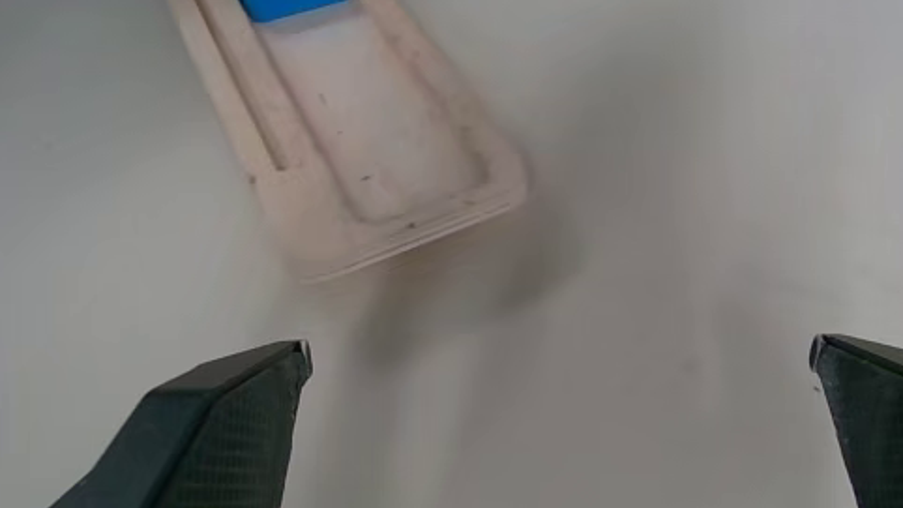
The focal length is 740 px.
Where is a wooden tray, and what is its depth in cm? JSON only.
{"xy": [371, 152], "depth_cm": 18.9}
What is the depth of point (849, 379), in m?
0.095
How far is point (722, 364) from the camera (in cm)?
16.5
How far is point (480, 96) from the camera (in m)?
0.210
